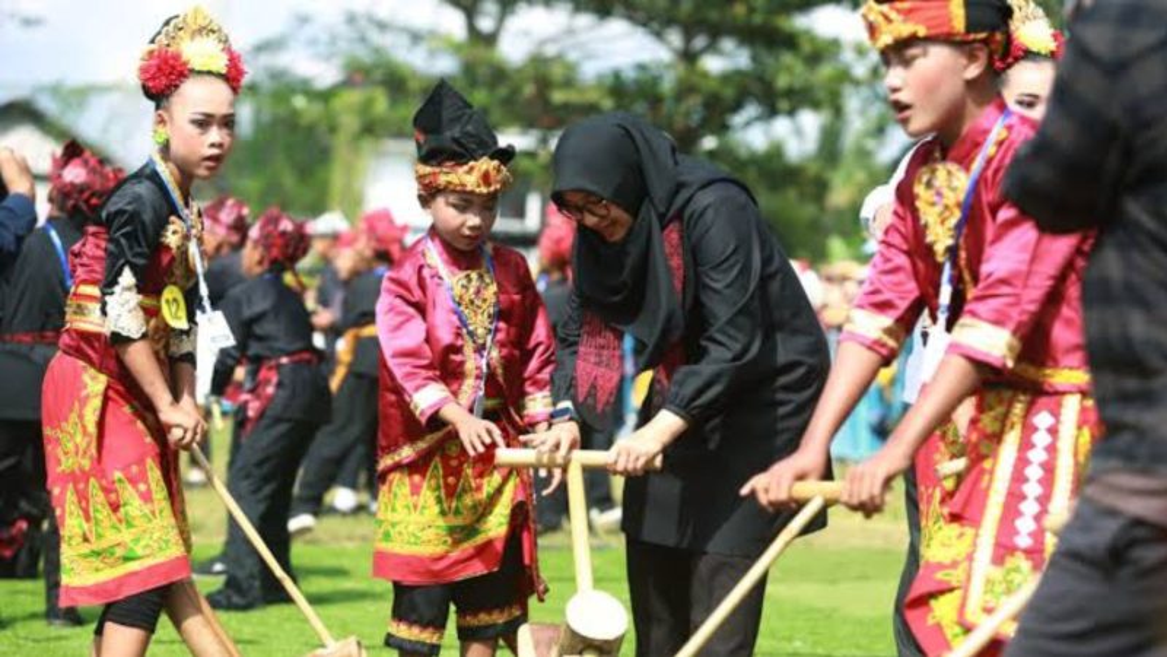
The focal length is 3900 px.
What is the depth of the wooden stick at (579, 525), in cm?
1080.2
